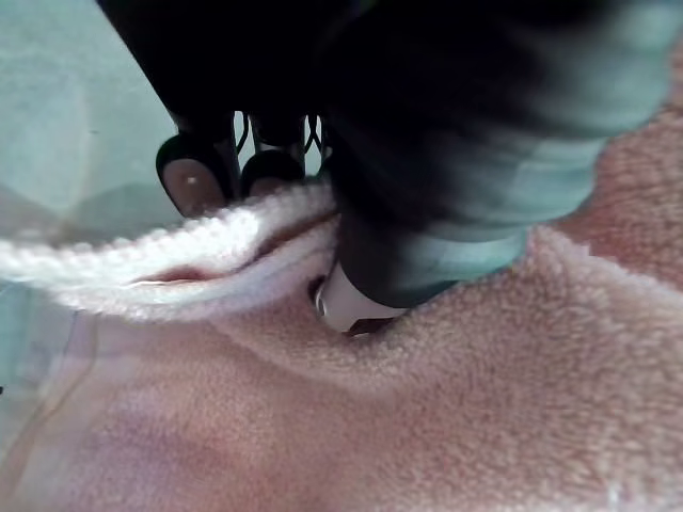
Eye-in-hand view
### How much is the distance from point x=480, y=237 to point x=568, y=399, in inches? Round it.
Best guess: 3 in.

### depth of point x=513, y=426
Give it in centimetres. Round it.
Estimated at 10 cm.

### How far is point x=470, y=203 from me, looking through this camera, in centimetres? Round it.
About 6 cm.

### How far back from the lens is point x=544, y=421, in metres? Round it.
Its depth is about 0.10 m.

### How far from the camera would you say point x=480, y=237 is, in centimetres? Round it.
I'd say 7 cm.

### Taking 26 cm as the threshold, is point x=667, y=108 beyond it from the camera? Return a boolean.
false

